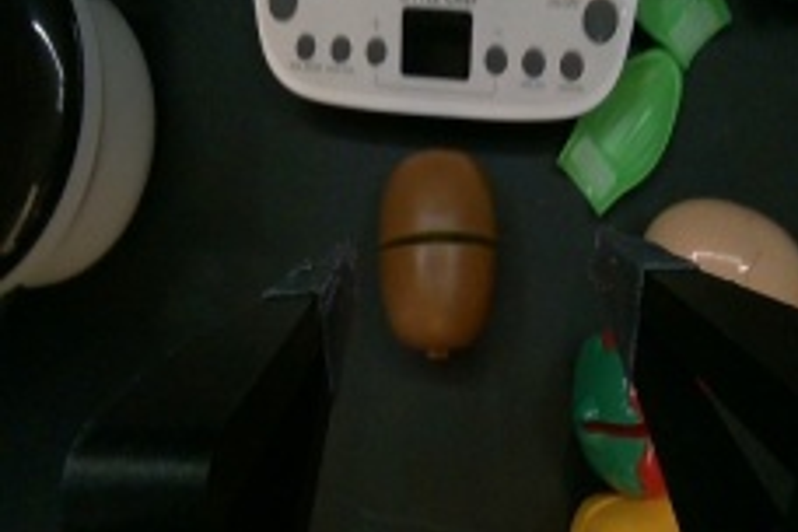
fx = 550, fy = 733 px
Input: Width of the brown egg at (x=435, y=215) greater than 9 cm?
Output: no
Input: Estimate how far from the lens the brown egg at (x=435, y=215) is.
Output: 193 mm
